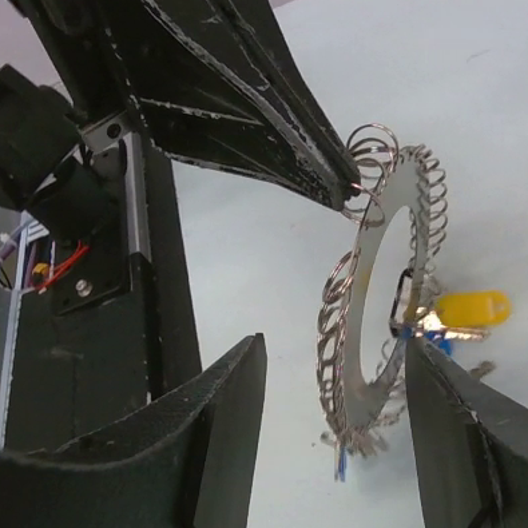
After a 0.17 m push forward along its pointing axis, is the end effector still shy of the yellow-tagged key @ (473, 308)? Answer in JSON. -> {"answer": false}
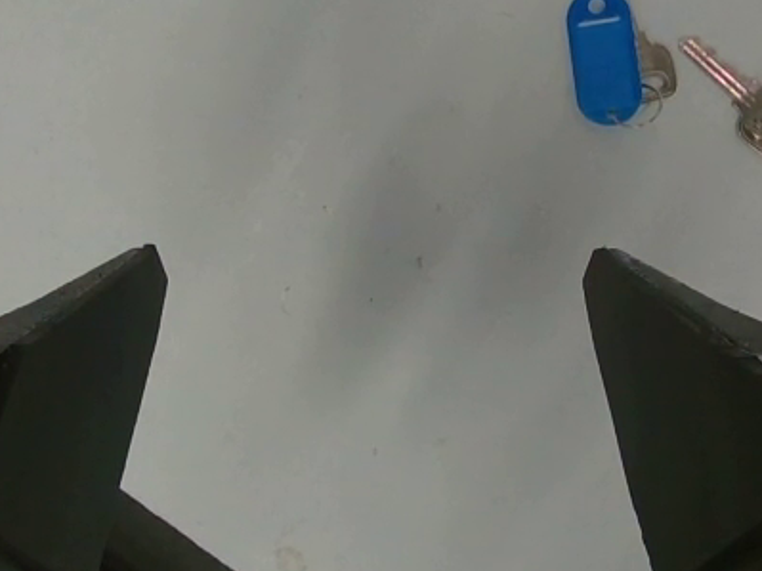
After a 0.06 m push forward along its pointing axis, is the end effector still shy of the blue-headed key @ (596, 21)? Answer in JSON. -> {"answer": true}
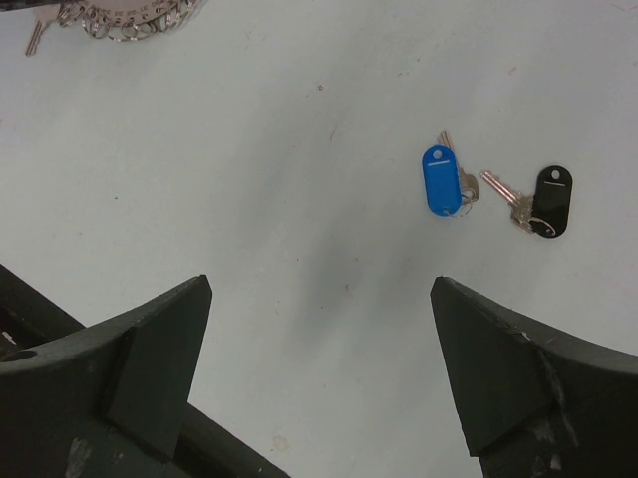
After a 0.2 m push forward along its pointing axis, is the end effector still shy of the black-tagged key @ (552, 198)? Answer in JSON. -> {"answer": false}
